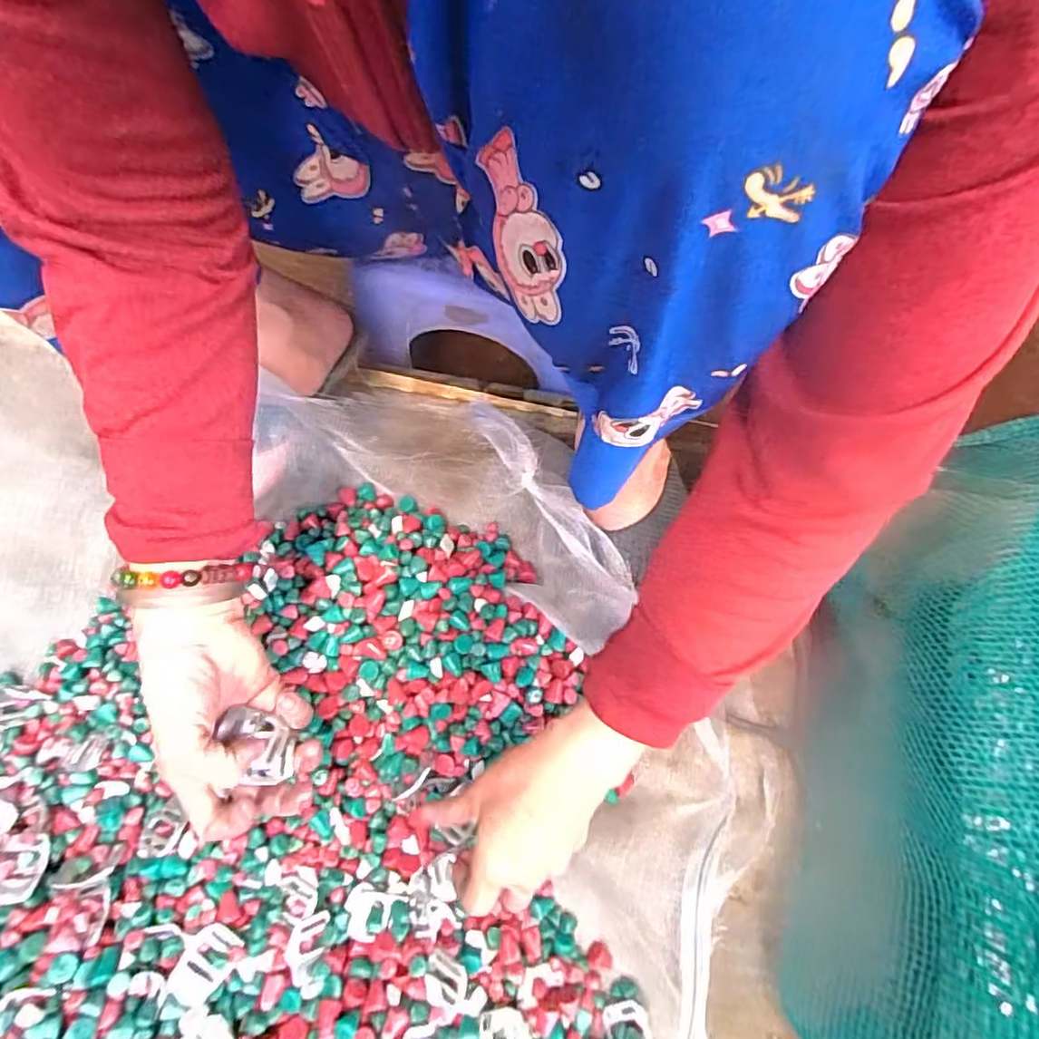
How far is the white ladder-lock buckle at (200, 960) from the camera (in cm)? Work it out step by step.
Endpoints: (227, 928), (174, 999)
Real size ≈ 5.4 cm
Apparent size = √((227 − 174)² + (999 − 928)²) = 89 px
Focal length ≈ 600 px
Depth = focal length × real size ÷ apparent size = 600 × 5.4 ÷ 89 = 36.4 cm
